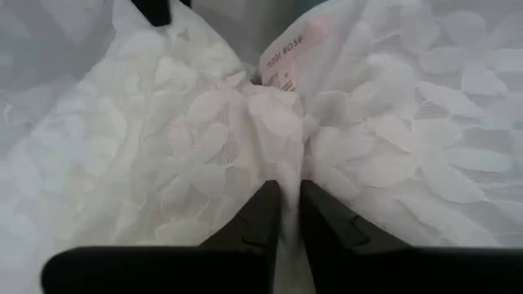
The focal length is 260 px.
You point straight at the white garment @ (286, 167) after moving 1 millimetre left and 9 millimetres up.
